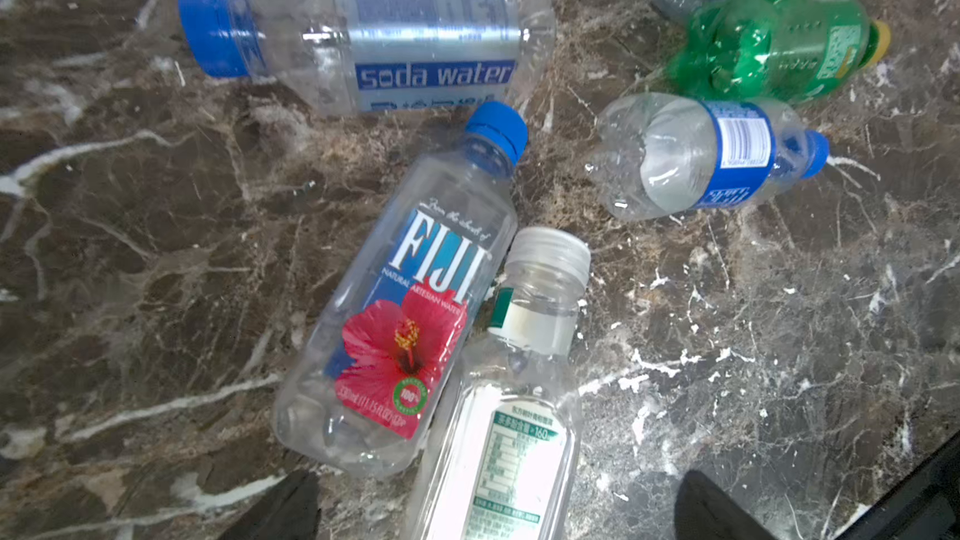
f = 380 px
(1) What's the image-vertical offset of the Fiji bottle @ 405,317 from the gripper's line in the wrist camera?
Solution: Up: 1.2 cm.
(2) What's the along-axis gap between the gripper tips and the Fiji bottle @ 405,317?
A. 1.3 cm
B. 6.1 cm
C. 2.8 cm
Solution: B
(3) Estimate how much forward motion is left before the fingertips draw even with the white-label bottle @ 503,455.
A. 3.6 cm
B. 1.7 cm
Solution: A
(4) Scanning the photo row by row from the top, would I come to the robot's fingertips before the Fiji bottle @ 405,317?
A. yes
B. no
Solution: B
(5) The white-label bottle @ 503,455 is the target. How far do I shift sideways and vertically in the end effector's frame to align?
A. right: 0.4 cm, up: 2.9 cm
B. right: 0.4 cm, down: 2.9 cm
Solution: B
